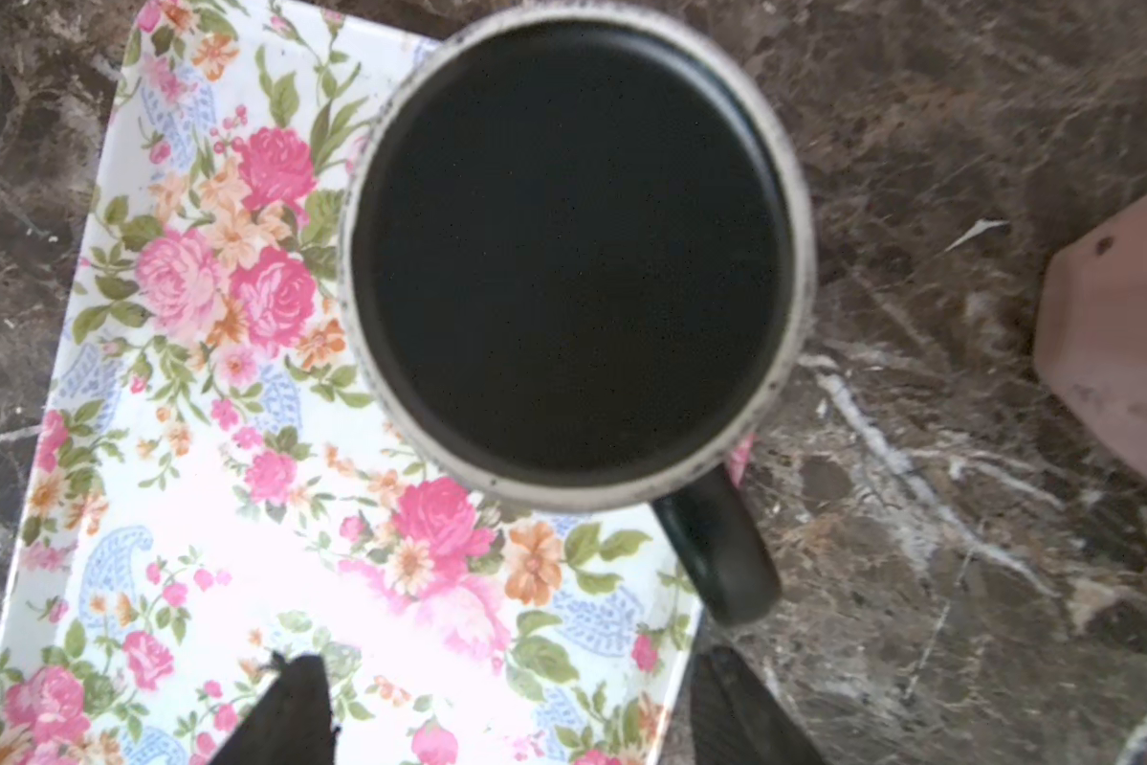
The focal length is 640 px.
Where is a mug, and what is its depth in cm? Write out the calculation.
Pixel: (576, 249)
Edges: (341, 277), (805, 328)
Size in pixels = sqrt((805 - 341)**2 + (328 - 277)**2) = 467 px
Real size ~ 7.7 cm
Distance from the camera = focal length * real size / size in pixels = 640 * 7.7 / 467 = 10.6 cm
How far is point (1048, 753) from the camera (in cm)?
19.7
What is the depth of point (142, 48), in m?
0.199
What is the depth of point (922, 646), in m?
0.200
